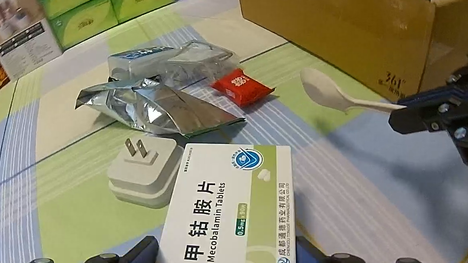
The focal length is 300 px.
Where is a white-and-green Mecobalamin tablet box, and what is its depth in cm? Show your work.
Pixel: (232, 231)
Opposite edges: (162, 232), (293, 236)
Size in pixels = √((293 - 162)² + (236 - 232)²) = 131 px
True size ≈ 6.7 cm
Depth = focal length · true size / size in pixels = 300 · 6.7 / 131 = 15.3 cm
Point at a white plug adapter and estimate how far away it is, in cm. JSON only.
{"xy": [145, 170], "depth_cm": 25.0}
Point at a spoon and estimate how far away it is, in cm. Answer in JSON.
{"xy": [329, 90], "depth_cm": 21.0}
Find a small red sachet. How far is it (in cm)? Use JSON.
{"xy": [242, 86], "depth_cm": 31.6}
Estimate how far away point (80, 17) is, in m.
0.500
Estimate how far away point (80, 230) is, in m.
0.254
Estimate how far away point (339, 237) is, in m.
0.210
